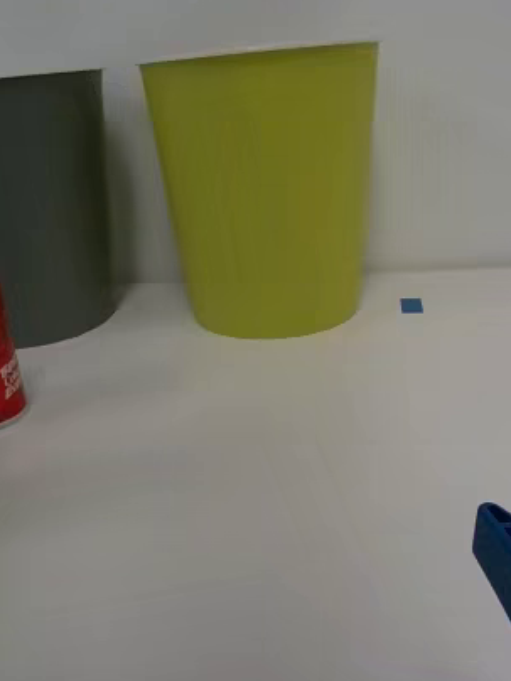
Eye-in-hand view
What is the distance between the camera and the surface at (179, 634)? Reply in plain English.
It's about 28.4 centimeters away.

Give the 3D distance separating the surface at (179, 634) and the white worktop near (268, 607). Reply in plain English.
Around 4.1 centimeters.

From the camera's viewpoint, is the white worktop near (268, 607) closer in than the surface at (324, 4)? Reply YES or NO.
YES

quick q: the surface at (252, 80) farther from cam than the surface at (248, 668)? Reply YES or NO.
YES

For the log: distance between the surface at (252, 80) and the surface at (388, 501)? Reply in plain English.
Roughly 30.4 centimeters.

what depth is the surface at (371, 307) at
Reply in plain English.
It's roughly 62.4 centimeters from the lens.

